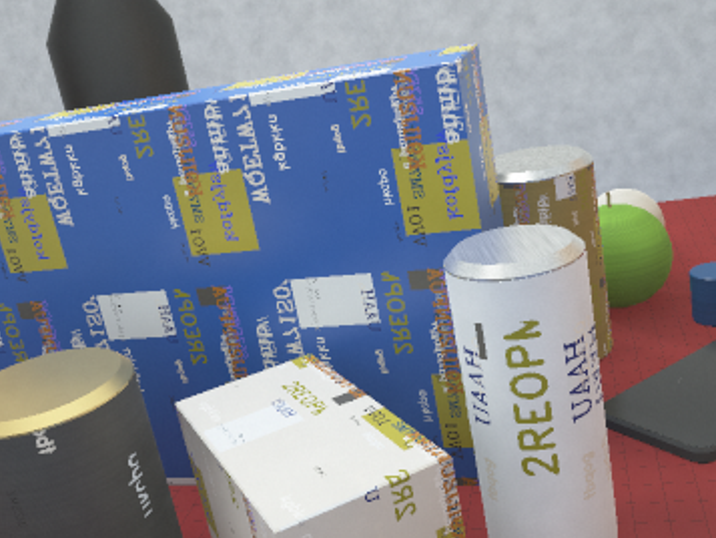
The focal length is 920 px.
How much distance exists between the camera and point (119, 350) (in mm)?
470

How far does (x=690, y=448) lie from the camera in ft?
1.391

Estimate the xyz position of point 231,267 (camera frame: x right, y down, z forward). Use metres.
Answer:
(-0.060, 0.000, 0.434)

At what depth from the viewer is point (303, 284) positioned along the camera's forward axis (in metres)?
0.427

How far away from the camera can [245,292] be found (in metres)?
0.437

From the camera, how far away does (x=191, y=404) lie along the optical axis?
1.330 ft

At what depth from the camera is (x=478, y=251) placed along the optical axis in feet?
1.132

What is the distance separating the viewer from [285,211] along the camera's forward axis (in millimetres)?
416

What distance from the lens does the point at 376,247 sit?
41.0 centimetres

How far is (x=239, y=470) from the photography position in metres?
0.342

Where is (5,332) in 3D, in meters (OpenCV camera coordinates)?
(-0.189, 0.034, 0.487)

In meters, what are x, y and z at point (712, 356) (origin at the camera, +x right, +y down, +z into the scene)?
(0.192, 0.047, 0.503)

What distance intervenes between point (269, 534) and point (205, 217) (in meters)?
0.171
